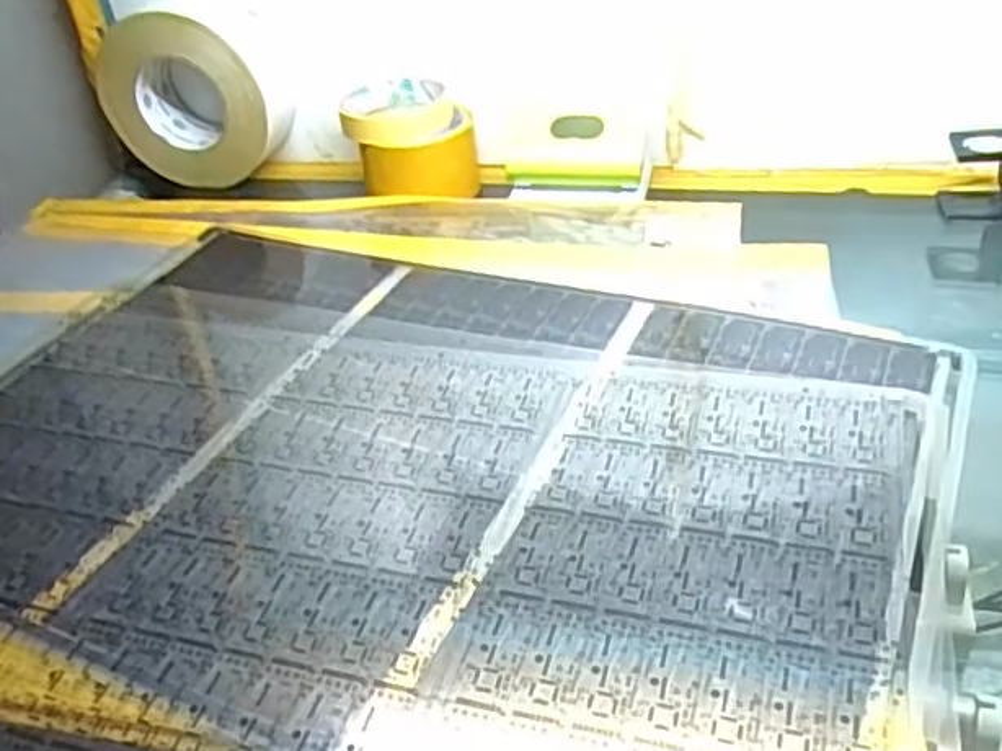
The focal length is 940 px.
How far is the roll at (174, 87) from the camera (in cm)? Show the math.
Edges: (95, 94), (293, 94)
True span ≈ 15.8 cm
Span in the image = 293 - 95 = 198 px
Depth = focal length * true span / span in the image = 940 * 15.8 / 198 = 75.0 cm
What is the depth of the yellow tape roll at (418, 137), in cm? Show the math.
Edges: (342, 131), (475, 131)
True span ≈ 10.3 cm
Span in the image = 475 - 342 = 133 px
Depth = focal length * true span / span in the image = 940 * 10.3 / 133 = 72.8 cm
